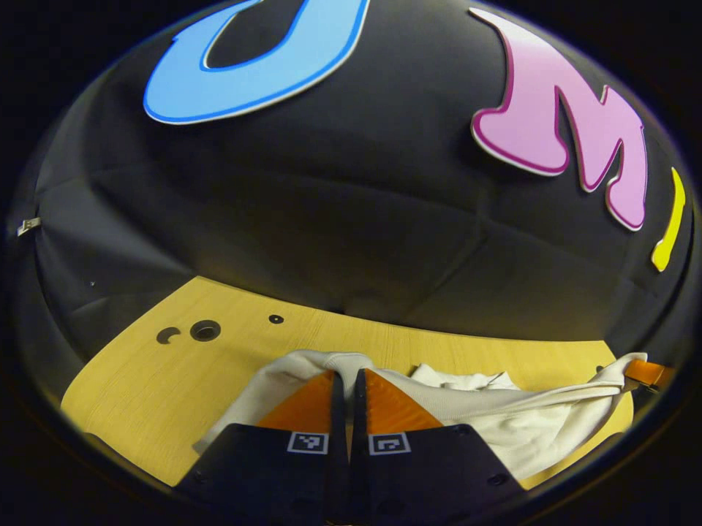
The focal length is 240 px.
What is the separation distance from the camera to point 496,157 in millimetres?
170

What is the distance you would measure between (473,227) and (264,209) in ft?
0.801

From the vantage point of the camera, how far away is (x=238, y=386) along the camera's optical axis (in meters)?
0.238

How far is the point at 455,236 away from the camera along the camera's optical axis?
24.2cm

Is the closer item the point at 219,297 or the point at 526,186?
the point at 526,186

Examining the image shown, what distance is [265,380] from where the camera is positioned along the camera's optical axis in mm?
142

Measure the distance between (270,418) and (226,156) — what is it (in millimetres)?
283

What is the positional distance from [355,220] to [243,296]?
0.296 metres

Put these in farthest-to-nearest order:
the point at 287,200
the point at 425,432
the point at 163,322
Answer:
the point at 163,322, the point at 287,200, the point at 425,432

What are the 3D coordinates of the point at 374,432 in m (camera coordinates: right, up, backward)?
(0.009, -0.074, -0.067)

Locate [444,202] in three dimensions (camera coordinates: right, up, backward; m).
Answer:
(0.096, 0.071, -0.219)

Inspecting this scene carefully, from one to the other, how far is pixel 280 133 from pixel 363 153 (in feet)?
0.289

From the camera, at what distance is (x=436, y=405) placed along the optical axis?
12.3 centimetres

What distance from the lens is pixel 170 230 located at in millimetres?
323

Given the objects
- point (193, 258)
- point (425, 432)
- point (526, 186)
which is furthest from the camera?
point (193, 258)

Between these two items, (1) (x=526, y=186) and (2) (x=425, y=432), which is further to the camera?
(1) (x=526, y=186)

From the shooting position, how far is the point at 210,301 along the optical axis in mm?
386

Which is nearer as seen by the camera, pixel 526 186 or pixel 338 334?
pixel 526 186

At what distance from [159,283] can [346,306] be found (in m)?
0.430

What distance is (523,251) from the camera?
232 mm

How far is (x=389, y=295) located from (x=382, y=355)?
0.106 metres

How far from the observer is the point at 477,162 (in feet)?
0.591

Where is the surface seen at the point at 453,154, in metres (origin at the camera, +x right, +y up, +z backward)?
(0.096, 0.116, -0.182)
